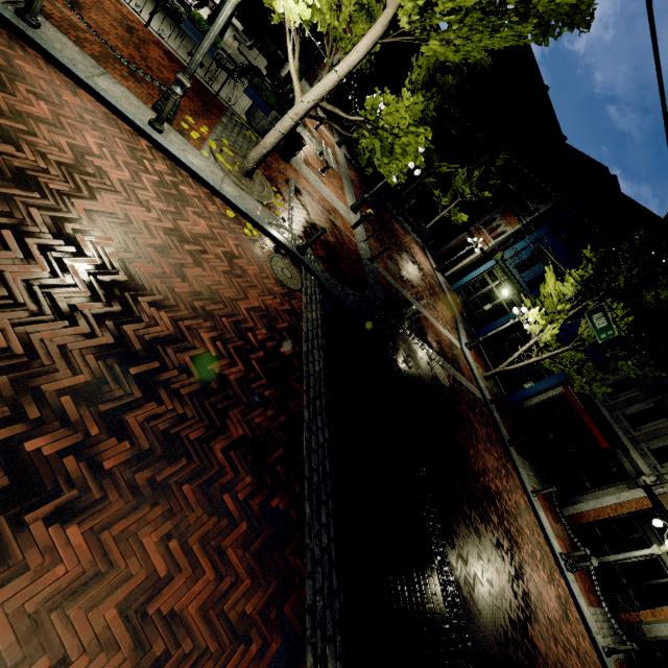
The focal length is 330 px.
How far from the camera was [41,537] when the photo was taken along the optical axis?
2471 millimetres

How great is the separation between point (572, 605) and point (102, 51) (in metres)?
18.1

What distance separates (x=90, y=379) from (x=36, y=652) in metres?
2.02

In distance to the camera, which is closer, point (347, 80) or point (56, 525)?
point (56, 525)

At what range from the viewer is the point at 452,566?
249 inches

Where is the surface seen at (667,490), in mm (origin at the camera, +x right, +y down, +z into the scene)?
(13206, 6179, 13227)

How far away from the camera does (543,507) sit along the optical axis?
12797mm

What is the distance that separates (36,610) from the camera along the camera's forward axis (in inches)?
89.6

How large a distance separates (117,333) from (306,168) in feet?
36.1

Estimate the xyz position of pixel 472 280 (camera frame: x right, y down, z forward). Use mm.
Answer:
(10300, -4003, 24875)

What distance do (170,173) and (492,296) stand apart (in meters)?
22.0

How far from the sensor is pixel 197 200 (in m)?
6.32

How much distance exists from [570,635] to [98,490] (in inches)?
473

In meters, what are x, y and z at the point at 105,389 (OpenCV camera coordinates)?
(-2.28, 0.56, 3.34)

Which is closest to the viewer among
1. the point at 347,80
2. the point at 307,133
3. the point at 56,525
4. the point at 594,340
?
the point at 56,525

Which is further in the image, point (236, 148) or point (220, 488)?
point (236, 148)

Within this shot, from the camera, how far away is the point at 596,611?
36.0ft

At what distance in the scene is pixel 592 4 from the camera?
518cm

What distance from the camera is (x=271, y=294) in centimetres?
654

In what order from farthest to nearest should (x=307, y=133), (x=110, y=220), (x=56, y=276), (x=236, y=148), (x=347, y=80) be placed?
(x=347, y=80), (x=307, y=133), (x=236, y=148), (x=110, y=220), (x=56, y=276)

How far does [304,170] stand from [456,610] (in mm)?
12996

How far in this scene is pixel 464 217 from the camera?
83.2 ft

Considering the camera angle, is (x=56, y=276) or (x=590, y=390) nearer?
(x=56, y=276)
